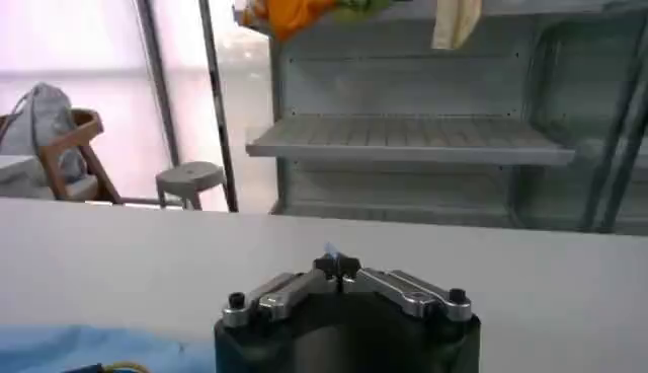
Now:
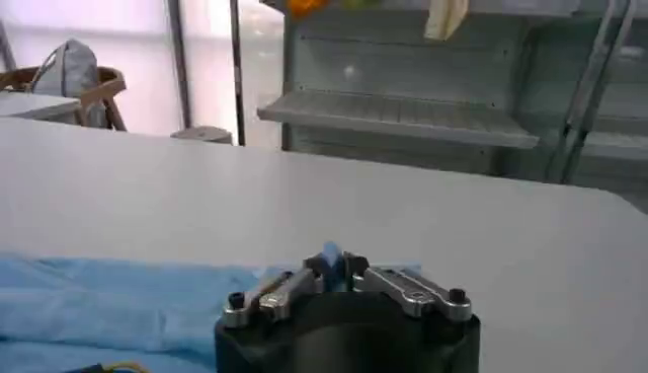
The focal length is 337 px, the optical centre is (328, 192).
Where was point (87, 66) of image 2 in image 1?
[59, 110]
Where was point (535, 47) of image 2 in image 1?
[551, 47]
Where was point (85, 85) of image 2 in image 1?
[58, 131]
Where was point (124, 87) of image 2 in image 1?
[101, 130]
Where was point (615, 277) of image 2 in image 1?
out of view
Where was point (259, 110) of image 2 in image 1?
[248, 146]
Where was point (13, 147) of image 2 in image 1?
out of view
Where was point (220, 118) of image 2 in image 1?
[209, 151]
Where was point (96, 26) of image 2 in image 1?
[71, 67]
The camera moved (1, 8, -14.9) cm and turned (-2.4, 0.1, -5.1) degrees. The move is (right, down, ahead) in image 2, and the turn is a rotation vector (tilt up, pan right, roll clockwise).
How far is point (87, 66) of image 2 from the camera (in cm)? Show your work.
Same point in image 1: (59, 110)
Lens distortion: small
With the camera's turn undone = (59, 110) rotated by (2.4, -0.1, 5.1) degrees = (64, 71)
Parallax in x = 64 − 87 = -23 px
Pixels from centre = 64 − 328 = -264 px
Depth = (focal length × move right − pixels from centre × move ahead) ÷ parallax = (337 × 1 − (-264) × (-14.9)) ÷ (-23) = (337 − 3933.6) ÷ (-23) = -3596.6 ÷ (-23) = 156.4 cm
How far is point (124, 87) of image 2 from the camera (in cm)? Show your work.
Same point in image 1: (101, 130)
Lens distortion: small
With the camera's turn undone = (101, 130) rotated by (2.4, -0.1, 5.1) degrees = (105, 95)
Parallax in x = 105 − 124 = -19 px
Pixels from centre = 105 − 328 = -223 px
Depth = (focal length × move right − pixels from centre × move ahead) ÷ parallax = (337 × 1 − (-223) × (-14.9)) ÷ (-19) = (337 − 3322.7) ÷ (-19) = -2985.7 ÷ (-19) = 157.1 cm
